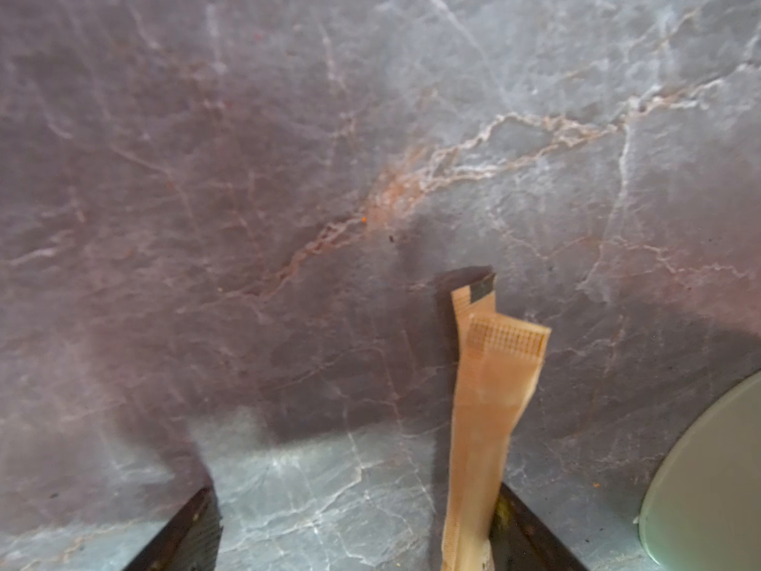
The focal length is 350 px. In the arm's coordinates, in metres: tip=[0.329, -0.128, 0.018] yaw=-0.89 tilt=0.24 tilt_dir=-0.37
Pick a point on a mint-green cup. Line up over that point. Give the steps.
Mint-green cup: pixel (745, 512)
Where the gripper would land: (345, 477)
Error right in the picture ≈ 0.125 m
Error up in the picture ≈ -0.016 m
Picture right, in the arm's axes = (cos(yaw), sin(yaw)) = (cos(-0.89), sin(-0.89)) = (0.629, -0.777)
Picture up, in the arm's axes = (-sin(yaw), cos(yaw)) = (0.777, 0.629)
Move = error right · picture right + error up · picture up = 0.125 · (0.629, -0.777) + (-0.016) · (0.777, 0.629) = (0.066, -0.107) m
Goal = tip + move = (0.329, -0.128) + (0.066, -0.107) = (0.395, -0.235) m
Length of the move = √(0.066² + (-0.107)²) = 0.126 m
Lined up to begin with (within 0.02 m)? 0.126 ≥ 0.02, so no
